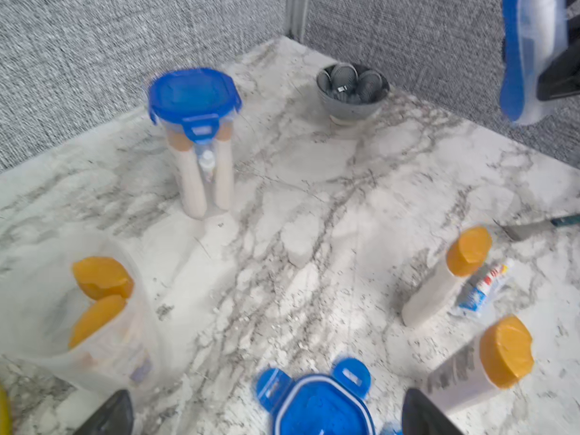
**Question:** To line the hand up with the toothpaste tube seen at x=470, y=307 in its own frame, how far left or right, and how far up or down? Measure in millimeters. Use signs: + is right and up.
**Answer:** 215, -132

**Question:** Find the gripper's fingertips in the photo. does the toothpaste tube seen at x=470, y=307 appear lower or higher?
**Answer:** higher

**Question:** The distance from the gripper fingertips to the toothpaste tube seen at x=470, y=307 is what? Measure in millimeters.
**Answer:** 317

